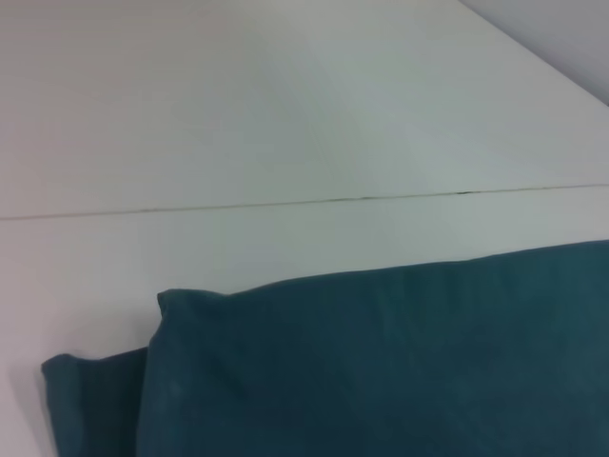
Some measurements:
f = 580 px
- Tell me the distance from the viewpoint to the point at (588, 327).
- The point at (588, 327) sits about 408mm away.
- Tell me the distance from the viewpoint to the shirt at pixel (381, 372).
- The shirt at pixel (381, 372) sits about 312mm away.
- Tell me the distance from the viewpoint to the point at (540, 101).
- The point at (540, 101) sits about 791mm away.
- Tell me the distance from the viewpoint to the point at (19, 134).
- The point at (19, 134) sits about 381mm away.
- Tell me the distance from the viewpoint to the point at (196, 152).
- The point at (196, 152) sits about 429mm away.
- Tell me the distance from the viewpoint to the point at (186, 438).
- The point at (186, 438) sits about 244mm away.
